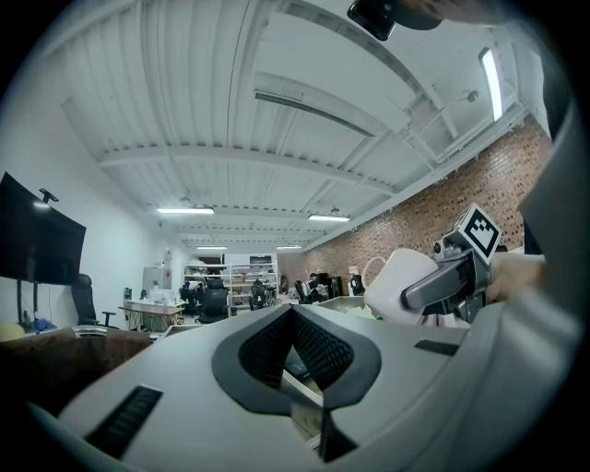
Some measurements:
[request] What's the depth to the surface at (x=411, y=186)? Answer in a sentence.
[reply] The surface at (x=411, y=186) lies at roughly 115.2 inches from the camera.
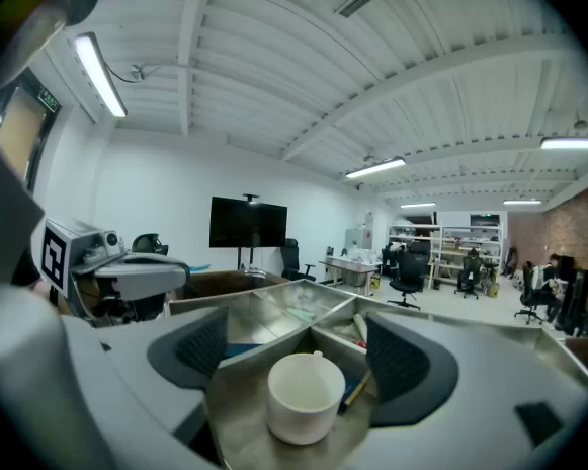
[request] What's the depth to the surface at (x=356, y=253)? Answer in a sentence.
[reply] The surface at (x=356, y=253) lies at roughly 122.5 inches from the camera.
